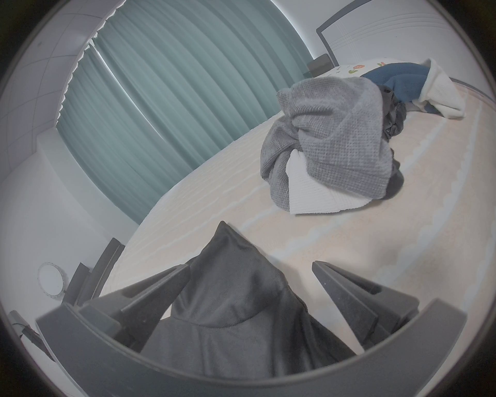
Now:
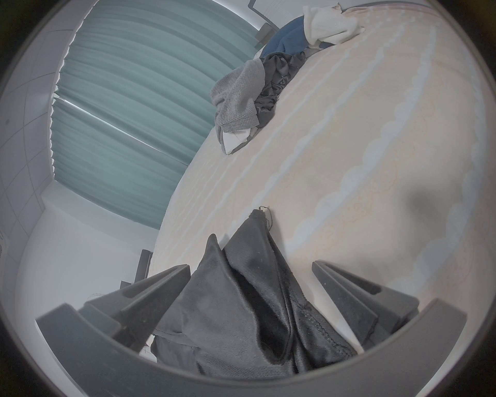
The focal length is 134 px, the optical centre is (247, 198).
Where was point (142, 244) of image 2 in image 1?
[115, 232]
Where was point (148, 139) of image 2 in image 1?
[161, 128]
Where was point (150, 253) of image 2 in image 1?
[121, 245]
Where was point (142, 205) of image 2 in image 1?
[129, 192]
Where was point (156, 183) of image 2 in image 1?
[151, 176]
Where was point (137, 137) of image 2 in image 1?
[150, 120]
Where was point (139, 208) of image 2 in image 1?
[125, 194]
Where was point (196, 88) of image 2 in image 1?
[231, 94]
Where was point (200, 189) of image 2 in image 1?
[206, 232]
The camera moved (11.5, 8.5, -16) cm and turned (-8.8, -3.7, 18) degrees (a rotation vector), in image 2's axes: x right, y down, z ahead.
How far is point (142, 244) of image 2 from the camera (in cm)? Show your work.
In image 1: (115, 232)
Lens distortion: too large to triangulate
Depth by eye ≈ 198.9 cm
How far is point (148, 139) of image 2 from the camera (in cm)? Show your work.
In image 1: (161, 128)
Lens distortion: too large to triangulate
Depth by eye ≈ 130.7 cm
